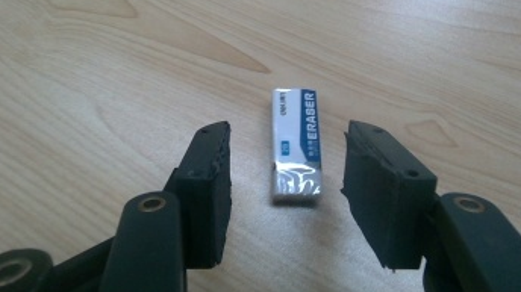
I'm curious how wide the small white eraser at 297,142 is. Answer: 17 millimeters
Report the depth value at the small white eraser at 297,142. Answer: 121 millimeters
Tell me how long the small white eraser at 297,142 is, end to end. Answer: 44 millimeters
